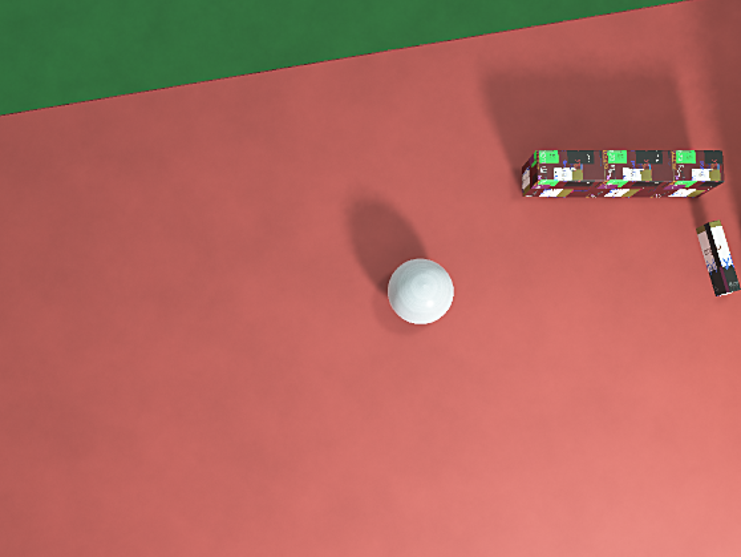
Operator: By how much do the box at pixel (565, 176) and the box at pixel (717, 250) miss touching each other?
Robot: About 1.1 inches
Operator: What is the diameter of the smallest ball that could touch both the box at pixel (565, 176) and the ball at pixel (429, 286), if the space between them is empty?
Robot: About 4.2 inches
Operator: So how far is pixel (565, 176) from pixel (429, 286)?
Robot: About 6.0 inches
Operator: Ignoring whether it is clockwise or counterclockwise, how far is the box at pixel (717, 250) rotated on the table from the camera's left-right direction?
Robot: About 77°
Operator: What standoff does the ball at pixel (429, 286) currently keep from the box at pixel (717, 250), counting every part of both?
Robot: About 9.2 inches
